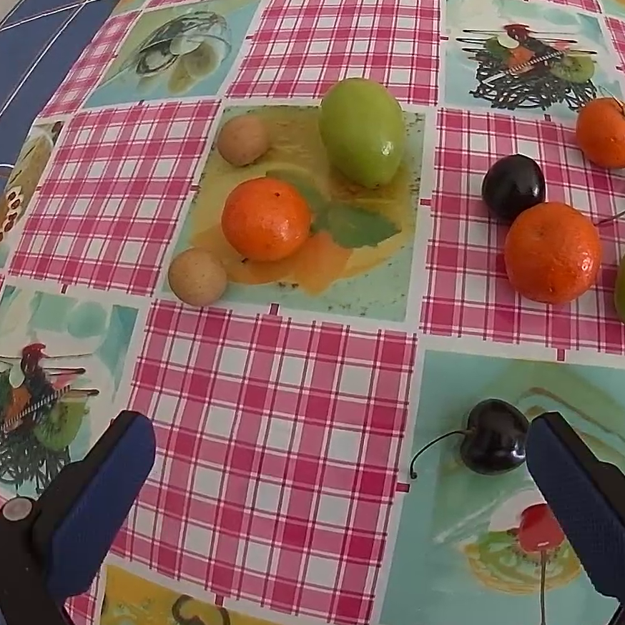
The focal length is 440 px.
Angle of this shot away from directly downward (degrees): 21 deg
